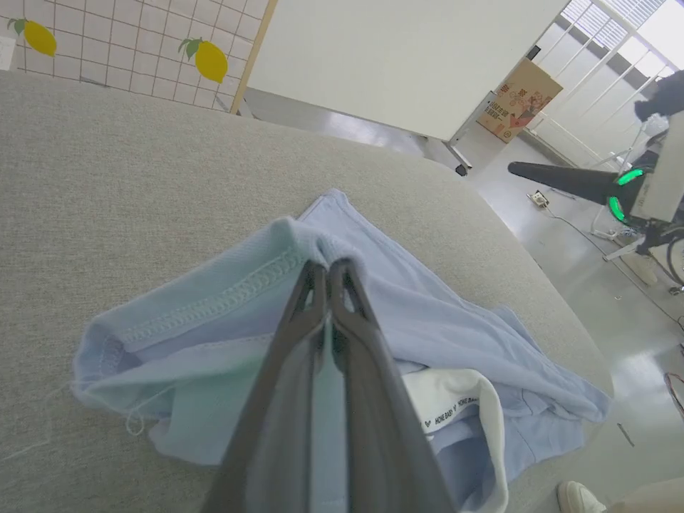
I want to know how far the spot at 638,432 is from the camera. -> Approximately 47.7 in
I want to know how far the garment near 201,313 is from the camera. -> Approximately 5.1 in
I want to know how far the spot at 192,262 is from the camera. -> Approximately 9.7 in
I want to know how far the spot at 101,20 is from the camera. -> Approximately 24.9 in
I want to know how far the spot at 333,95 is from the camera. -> Approximately 49.5 in
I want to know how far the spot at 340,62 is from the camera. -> Approximately 45.4 in
